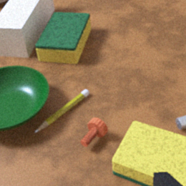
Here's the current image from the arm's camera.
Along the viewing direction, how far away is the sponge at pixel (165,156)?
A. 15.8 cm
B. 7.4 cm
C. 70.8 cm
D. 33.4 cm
D

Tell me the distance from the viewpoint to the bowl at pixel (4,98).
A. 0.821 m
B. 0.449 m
B

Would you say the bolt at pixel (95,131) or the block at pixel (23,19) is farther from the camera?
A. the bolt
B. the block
B

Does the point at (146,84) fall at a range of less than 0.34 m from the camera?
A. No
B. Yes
A

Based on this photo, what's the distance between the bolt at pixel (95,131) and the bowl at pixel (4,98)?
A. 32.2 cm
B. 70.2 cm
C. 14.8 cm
C

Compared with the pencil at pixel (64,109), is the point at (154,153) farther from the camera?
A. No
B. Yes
A

